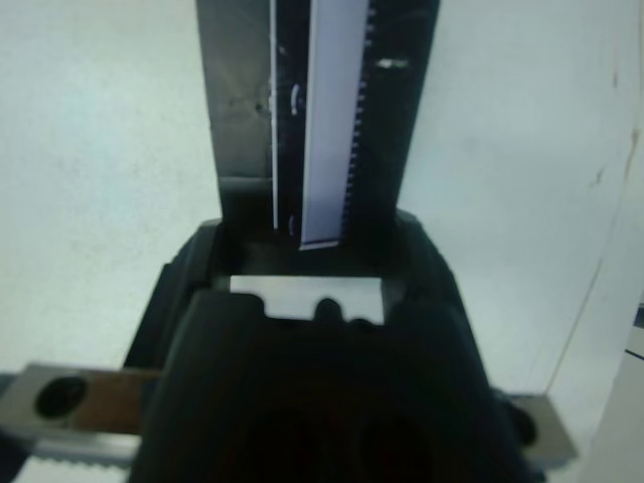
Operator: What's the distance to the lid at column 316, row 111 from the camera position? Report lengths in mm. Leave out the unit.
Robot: 79
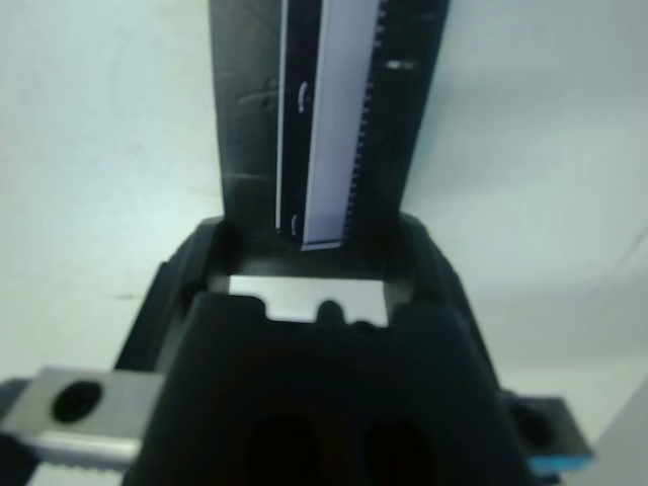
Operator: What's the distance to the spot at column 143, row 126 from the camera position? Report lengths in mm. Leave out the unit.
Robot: 95
